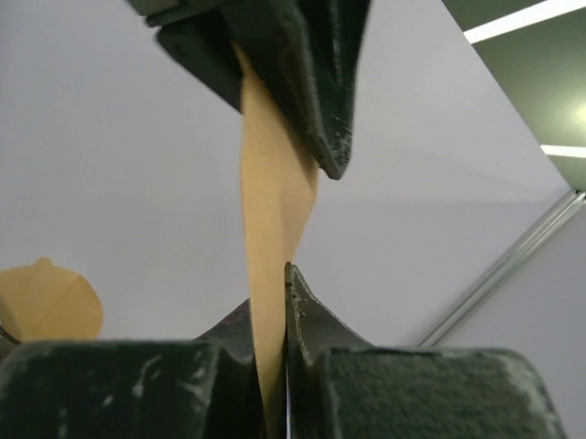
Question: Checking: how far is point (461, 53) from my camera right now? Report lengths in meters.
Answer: 0.691 m.

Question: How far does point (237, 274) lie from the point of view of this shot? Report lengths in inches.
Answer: 28.8 in.

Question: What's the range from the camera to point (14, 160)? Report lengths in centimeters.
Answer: 60.0 cm.

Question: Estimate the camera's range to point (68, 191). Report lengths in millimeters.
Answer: 629 mm.

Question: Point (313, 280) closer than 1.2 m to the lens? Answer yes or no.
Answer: Yes.

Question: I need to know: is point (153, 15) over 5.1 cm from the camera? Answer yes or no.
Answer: Yes.

